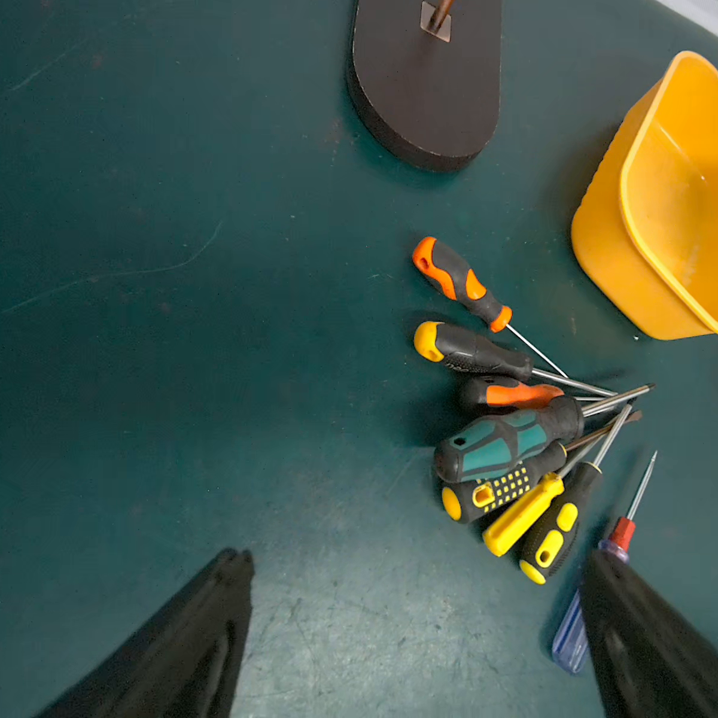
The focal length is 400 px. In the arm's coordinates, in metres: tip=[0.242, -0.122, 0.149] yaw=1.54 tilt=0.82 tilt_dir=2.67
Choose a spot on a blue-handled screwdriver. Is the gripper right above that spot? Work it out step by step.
Blue-handled screwdriver: pixel (571, 633)
Spot straight below the gripper: (315, 513)
Error right in the image ≈ 0.171 m
Error up in the image ≈ -0.079 m
Image right, in the arm's axes = (cos(yaw), sin(yaw)) = (cos(1.54), sin(1.54)) = (0.031, 1.000)
Image up, in the arm's axes = (-sin(yaw), cos(yaw)) = (-1.000, 0.031)
Move = error right · image right + error up · image up = 0.171 · (0.031, 1.000) + (-0.079) · (-1.000, 0.031) = (0.084, 0.169) m
New position = tip + move = (0.242, -0.122) + (0.084, 0.169) = (0.326, 0.047) m
Length of the move = √(0.084² + 0.169²) = 0.189 m
Lined up (within 0.02 m)? 0.189 ≥ 0.02, so no
